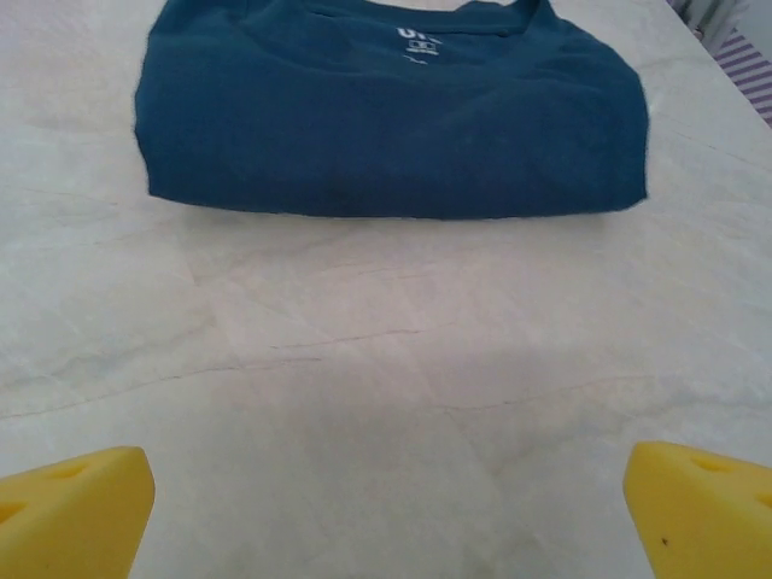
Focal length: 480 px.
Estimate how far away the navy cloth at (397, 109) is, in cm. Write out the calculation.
Physical size: about 21.3 cm
Edges: (136, 109), (645, 109)
Size in the image = 645 - 136 = 509 px
Depth = focal length * physical size / size in the image = 480 * 21.3 / 509 = 20.1 cm
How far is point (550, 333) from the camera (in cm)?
19.2
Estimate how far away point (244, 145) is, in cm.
18.9
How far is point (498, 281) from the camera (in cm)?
20.6
